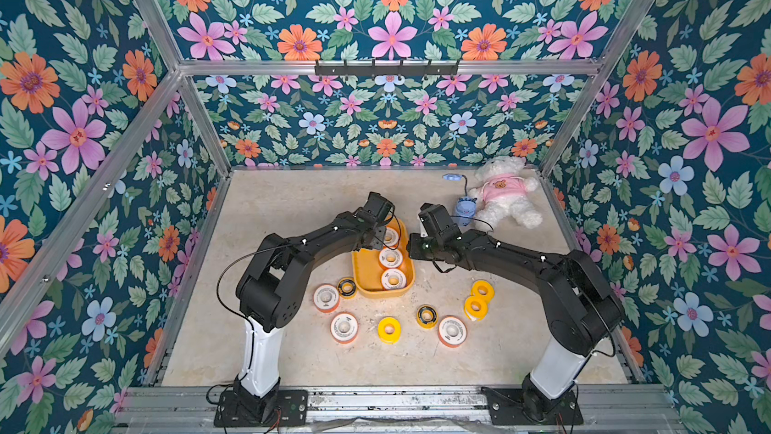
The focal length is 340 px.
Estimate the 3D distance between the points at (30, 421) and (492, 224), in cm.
107.6
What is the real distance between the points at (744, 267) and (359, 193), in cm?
91.2
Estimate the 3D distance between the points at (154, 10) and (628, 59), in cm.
121.3
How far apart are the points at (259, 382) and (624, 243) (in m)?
0.962
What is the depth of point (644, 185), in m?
0.831
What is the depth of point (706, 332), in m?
0.686
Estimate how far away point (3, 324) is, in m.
0.488
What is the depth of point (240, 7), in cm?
83.4
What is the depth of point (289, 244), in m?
0.562
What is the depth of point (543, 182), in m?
1.229
